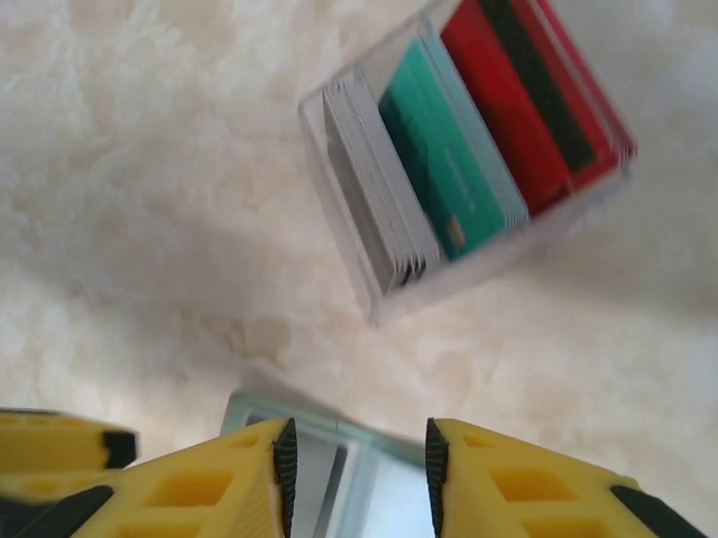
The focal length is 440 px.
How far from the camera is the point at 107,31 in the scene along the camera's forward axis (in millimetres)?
321

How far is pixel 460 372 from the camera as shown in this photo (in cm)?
21.0

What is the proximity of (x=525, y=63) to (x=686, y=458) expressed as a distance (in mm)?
168

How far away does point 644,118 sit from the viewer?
0.199 meters

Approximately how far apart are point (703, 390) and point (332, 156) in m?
0.186

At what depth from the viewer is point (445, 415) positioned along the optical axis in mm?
209

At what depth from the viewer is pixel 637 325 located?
0.189 metres

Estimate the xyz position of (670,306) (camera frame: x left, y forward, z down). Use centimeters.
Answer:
(-13.3, 18.6, 1.4)

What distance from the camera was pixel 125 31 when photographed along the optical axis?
12.40 inches

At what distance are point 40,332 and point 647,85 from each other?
1.272 ft

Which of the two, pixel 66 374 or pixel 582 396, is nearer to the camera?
pixel 582 396

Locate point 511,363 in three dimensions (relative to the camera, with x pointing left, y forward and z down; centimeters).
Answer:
(-7.0, 20.3, 4.2)

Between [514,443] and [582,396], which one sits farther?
[582,396]

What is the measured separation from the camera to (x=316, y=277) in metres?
0.241

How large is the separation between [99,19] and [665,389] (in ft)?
1.396

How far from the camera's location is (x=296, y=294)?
0.243m

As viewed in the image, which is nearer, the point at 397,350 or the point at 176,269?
the point at 397,350
